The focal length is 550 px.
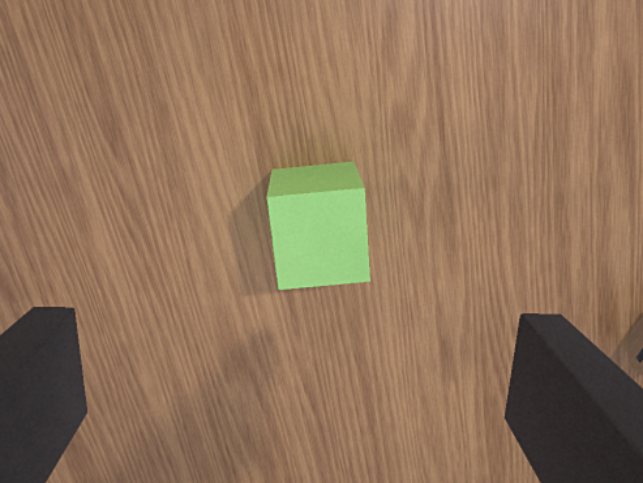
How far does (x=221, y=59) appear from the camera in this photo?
0.695ft

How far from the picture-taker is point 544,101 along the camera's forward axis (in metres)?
0.22

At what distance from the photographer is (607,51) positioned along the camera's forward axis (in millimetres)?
216

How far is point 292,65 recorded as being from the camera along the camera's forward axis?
21.4 cm

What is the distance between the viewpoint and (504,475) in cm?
29.1

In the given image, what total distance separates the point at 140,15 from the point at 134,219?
0.269ft

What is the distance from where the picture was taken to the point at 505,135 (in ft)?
0.74

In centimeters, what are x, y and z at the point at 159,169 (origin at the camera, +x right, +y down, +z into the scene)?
(-6.7, -3.0, 22.6)

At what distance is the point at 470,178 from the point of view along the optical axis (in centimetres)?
23.3

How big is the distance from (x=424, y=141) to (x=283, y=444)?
164 millimetres

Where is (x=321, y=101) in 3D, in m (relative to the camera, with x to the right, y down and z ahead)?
(0.000, -0.056, 0.219)

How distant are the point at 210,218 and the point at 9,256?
3.57 inches

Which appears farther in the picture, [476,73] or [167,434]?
[167,434]

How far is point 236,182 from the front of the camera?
0.753 feet

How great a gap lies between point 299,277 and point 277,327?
61mm

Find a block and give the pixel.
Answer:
(318,226)

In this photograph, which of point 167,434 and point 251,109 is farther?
point 167,434
